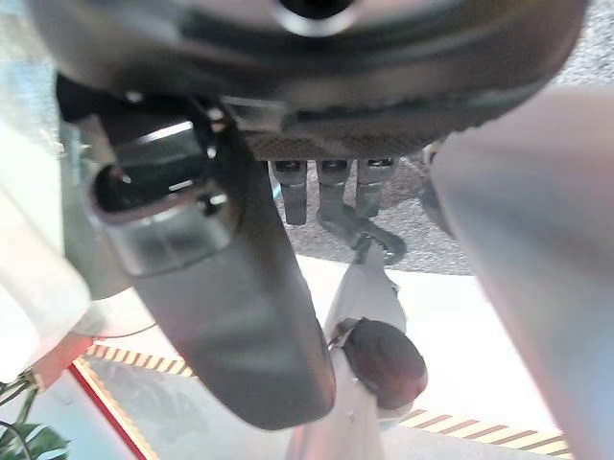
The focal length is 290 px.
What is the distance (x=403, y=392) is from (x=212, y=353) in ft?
0.79

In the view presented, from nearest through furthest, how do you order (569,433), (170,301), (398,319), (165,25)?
(165,25)
(170,301)
(569,433)
(398,319)

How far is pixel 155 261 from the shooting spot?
0.200 ft

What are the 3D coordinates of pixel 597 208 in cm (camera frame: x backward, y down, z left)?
(-14.3, -1.5, -14.6)

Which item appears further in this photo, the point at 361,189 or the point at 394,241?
the point at 394,241

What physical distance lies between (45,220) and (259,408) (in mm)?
409

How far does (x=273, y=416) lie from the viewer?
0.09 m

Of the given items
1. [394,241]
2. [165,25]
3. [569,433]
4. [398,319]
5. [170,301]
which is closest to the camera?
[165,25]

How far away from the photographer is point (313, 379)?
93mm

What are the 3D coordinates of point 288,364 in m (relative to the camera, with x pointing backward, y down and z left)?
(-0.085, 0.037, 0.005)

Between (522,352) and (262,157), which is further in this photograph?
(522,352)

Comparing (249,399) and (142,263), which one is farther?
(249,399)

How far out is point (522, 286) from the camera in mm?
147

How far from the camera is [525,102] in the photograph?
58 mm

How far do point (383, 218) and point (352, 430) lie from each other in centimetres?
45.1

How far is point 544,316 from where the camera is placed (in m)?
0.13

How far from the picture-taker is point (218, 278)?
65 mm

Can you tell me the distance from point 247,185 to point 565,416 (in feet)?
0.53

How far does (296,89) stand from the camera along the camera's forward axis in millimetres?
54

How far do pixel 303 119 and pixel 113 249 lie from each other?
0.157 ft

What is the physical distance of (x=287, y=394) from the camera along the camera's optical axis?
0.294ft

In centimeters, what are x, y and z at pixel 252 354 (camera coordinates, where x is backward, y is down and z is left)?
(-7.9, 3.2, 1.4)
